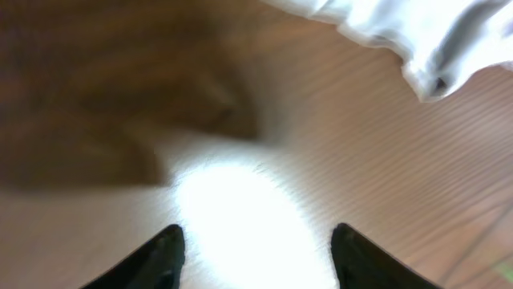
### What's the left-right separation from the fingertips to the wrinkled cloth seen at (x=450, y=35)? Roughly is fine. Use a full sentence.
The horizontal offset in the image from the tool tip to the wrinkled cloth is 0.10 m to the right.

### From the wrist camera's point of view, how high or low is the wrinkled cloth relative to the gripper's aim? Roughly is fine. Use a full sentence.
To bring the jaws onto the wrinkled cloth vertically in the wrist view, the gripper should travel 0.06 m up.

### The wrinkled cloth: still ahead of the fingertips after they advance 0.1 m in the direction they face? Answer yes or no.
no

